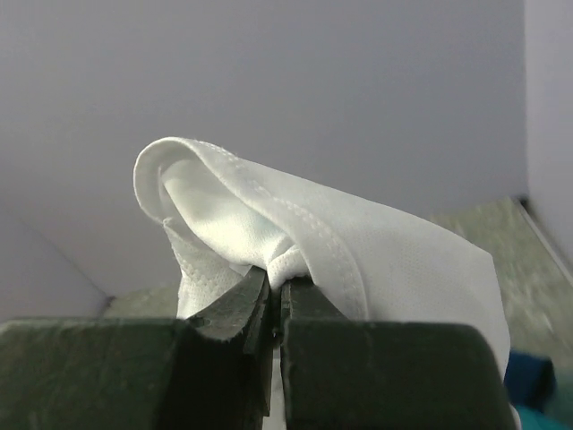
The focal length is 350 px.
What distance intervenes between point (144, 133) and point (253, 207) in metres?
0.701

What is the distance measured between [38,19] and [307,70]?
47.8 cm

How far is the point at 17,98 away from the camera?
709 mm

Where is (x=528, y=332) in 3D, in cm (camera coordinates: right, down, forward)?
(36.8, 18.7, 54.4)

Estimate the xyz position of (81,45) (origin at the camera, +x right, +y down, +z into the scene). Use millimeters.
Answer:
(-384, -304, 630)

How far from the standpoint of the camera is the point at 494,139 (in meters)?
0.673

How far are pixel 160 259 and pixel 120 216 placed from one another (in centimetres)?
16.4

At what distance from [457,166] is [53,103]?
836mm

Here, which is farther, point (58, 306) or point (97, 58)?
point (58, 306)

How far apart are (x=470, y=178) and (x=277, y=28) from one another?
0.484m

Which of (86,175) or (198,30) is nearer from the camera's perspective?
(198,30)

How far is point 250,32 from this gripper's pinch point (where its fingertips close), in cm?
55.4

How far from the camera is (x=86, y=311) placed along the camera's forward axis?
1.025 meters

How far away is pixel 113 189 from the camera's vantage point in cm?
83.6

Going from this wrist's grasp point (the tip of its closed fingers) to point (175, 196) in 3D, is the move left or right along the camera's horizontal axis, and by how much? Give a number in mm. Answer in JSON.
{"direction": "left", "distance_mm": 41}

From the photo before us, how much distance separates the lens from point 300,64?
62.0cm

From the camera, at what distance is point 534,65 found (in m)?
0.574

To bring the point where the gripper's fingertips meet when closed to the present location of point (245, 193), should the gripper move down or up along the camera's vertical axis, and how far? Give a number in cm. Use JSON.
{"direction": "up", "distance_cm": 2.5}

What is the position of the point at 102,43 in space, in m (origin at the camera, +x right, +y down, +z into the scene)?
(-0.344, -0.305, 0.626)

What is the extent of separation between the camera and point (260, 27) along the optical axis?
58.6 centimetres

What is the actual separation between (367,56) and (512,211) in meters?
0.447

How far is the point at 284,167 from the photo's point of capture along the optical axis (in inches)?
29.77

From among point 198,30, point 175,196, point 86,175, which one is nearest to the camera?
point 175,196

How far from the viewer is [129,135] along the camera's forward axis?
0.740 meters

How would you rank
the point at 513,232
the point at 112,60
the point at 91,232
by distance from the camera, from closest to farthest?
the point at 112,60 → the point at 513,232 → the point at 91,232

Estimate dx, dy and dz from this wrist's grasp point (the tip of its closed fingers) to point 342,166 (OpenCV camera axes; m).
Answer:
(0.108, -0.117, 0.591)

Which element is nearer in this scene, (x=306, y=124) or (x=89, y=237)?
(x=306, y=124)
